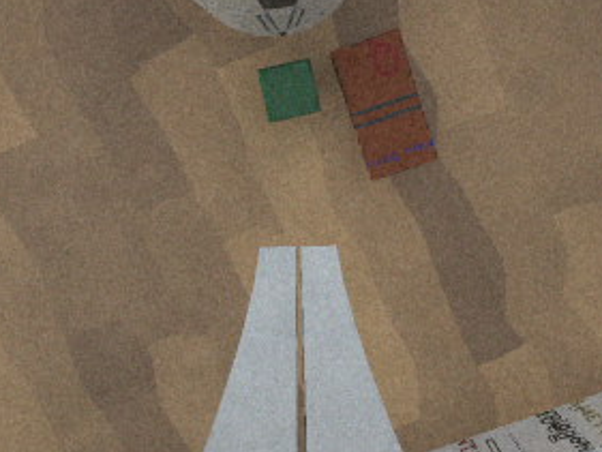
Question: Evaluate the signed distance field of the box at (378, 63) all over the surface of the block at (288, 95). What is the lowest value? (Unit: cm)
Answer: 1 cm

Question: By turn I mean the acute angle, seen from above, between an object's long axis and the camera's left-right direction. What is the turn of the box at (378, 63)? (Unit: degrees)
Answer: 71°

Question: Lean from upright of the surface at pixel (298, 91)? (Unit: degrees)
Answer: 90°

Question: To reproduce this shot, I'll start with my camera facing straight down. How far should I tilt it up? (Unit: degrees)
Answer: 10°

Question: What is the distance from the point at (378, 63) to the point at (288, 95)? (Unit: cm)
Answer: 4 cm

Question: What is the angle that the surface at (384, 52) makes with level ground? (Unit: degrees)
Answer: 0°

